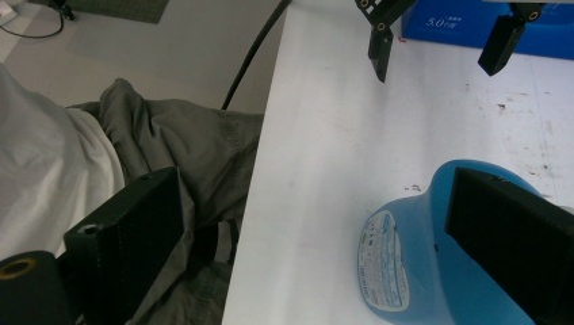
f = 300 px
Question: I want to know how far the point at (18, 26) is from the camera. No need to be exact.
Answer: 1282 mm

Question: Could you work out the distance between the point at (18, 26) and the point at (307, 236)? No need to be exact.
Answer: 1694 mm

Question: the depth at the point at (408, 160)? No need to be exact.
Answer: 304 mm

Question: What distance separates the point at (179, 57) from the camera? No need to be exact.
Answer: 1208 mm

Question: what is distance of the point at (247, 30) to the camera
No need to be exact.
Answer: 1249 mm

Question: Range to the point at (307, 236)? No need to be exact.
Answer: 278 mm

